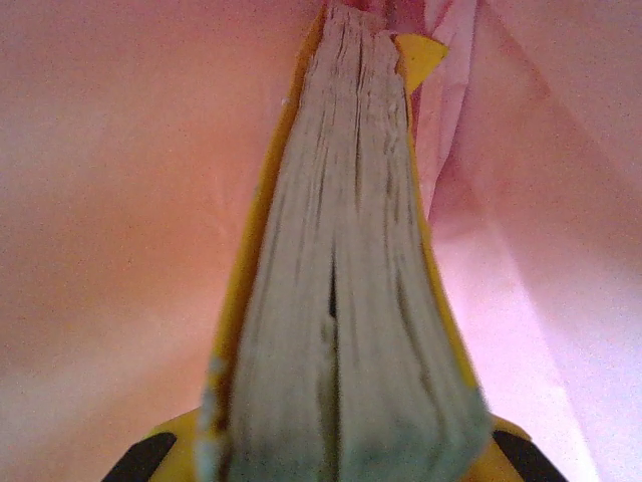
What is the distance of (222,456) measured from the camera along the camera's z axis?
0.058 metres

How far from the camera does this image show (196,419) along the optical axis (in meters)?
0.067

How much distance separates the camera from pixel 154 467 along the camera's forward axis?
0.056 m

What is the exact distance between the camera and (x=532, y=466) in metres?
0.055
